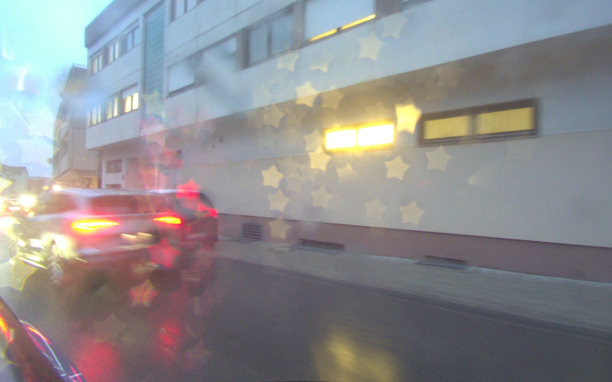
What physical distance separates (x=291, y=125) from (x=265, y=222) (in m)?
3.06

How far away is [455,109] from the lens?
657cm

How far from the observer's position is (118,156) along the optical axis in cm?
1808

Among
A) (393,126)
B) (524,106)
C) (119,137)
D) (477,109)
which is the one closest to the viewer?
(524,106)

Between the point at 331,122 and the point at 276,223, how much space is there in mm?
3447

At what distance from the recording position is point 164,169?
581 inches

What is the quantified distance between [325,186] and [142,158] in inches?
480

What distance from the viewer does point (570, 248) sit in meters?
5.33

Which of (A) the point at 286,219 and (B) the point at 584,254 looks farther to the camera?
(A) the point at 286,219

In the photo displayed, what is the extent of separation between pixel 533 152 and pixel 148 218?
6543 mm

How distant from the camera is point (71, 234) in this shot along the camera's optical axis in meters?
4.58

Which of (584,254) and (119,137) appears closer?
(584,254)

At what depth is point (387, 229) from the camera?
7440 millimetres

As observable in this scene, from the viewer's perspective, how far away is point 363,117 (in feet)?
26.2

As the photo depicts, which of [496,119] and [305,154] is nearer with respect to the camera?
[496,119]

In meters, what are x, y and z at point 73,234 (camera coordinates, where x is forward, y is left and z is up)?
(4.57, 3.28, -0.62)

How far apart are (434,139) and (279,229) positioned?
5081 millimetres

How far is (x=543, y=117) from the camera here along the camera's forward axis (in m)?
5.62

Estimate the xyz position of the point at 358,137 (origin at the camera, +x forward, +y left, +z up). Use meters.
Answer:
(8.07, -1.45, 1.29)

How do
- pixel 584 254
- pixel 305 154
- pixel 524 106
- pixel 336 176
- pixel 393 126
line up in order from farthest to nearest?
pixel 305 154 > pixel 336 176 > pixel 393 126 > pixel 524 106 > pixel 584 254

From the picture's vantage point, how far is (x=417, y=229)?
6.96 meters

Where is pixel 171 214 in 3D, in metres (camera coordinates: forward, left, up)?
(5.05, 2.06, -0.38)

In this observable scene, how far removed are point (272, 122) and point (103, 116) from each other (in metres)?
12.6
